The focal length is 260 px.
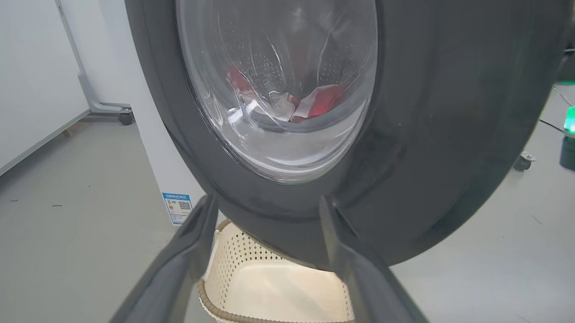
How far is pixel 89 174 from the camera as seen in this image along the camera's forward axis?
0.752 m

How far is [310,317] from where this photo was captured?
1.487 feet

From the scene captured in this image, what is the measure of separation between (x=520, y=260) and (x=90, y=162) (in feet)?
3.949

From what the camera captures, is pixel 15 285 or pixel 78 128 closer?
pixel 15 285

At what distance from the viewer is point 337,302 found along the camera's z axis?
47.3 cm

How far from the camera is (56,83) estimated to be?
78.7 centimetres

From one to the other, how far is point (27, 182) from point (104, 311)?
576mm

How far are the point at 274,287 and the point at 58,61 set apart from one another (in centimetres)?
98.5

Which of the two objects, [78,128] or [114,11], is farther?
[78,128]

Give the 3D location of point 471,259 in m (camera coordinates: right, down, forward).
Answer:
(0.401, 0.213, 0.565)

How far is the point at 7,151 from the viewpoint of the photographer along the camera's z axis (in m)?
0.657

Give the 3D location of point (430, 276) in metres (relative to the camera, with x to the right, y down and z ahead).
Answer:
(0.292, 0.236, 0.530)

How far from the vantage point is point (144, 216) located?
0.632 metres

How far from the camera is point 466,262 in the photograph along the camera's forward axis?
0.558m

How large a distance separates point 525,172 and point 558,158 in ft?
0.676

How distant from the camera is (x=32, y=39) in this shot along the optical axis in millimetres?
688

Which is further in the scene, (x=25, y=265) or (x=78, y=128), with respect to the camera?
(x=78, y=128)

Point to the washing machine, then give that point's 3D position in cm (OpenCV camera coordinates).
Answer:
(175, 183), at (-22.6, 4.6, 50.6)
